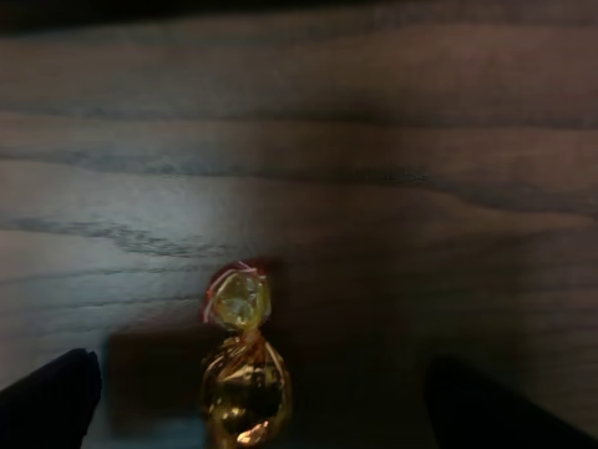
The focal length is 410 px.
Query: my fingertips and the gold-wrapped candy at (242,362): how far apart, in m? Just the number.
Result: 0.008
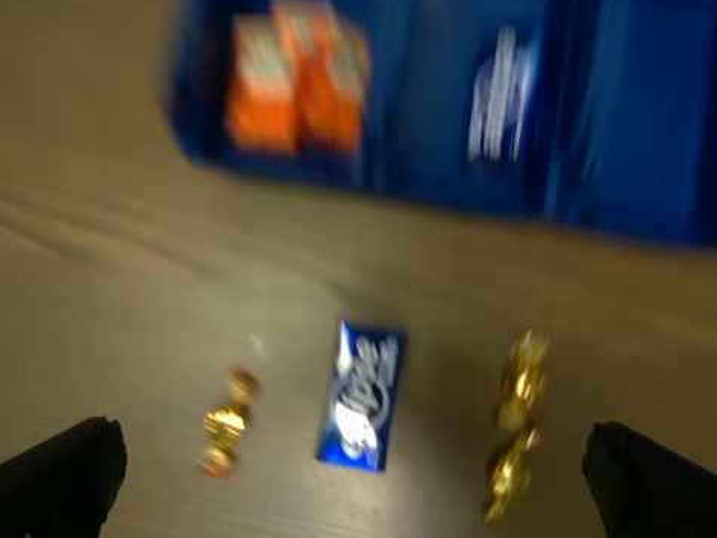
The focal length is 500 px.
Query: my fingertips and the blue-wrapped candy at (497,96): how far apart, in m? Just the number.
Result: 0.267
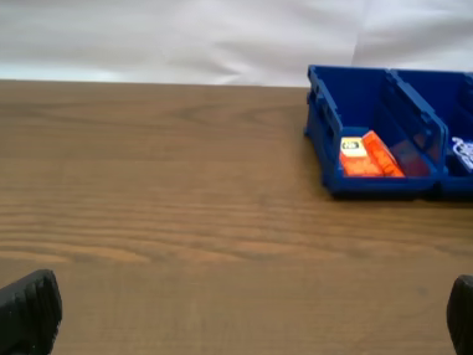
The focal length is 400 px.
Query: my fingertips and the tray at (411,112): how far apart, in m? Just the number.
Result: 0.364
